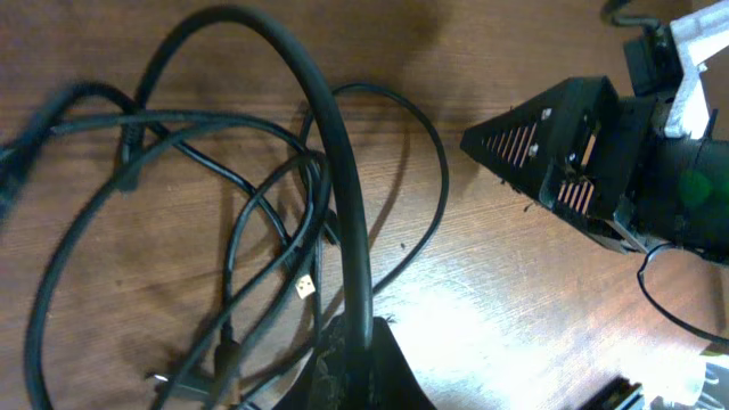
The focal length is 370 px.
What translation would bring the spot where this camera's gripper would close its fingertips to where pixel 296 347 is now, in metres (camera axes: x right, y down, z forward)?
(-0.044, 0.059, 0.146)

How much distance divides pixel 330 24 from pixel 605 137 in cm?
19.2

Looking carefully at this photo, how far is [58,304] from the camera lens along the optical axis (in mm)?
181

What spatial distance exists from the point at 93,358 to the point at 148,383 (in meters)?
0.030

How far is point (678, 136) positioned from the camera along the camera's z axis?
0.624 feet

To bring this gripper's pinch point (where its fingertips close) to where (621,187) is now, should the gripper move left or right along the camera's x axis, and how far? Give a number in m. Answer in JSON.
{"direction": "right", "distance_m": 0.123}

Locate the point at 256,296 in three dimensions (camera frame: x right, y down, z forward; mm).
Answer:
(-68, 57, 230)

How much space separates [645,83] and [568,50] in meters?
0.248

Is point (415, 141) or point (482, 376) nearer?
point (415, 141)

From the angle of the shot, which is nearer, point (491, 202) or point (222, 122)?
point (222, 122)

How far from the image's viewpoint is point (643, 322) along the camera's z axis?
18.89 inches

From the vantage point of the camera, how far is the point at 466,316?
0.320 meters

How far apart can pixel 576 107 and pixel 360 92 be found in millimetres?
147

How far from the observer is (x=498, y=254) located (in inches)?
13.49

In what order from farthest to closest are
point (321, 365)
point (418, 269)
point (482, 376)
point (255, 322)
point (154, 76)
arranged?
point (482, 376) > point (418, 269) > point (255, 322) > point (154, 76) > point (321, 365)

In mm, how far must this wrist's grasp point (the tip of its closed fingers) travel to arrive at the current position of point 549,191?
139

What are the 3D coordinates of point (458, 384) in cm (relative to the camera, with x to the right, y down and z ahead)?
(7.8, 15.2, 31.2)

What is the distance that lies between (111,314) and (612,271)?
50.2 centimetres

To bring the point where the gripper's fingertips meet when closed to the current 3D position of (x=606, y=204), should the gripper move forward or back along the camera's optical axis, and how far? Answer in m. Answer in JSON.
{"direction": "forward", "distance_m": 0.083}

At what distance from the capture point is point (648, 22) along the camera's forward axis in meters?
0.217

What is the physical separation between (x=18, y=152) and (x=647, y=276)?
2.098 feet

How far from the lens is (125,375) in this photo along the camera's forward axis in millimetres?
194

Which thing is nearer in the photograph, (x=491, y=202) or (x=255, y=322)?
(x=255, y=322)

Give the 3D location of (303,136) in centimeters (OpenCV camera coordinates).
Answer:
(-4.2, -4.7, 24.8)

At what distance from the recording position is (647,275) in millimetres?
490

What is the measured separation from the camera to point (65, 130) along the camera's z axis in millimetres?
179

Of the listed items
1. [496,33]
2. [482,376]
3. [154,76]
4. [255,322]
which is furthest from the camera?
[496,33]
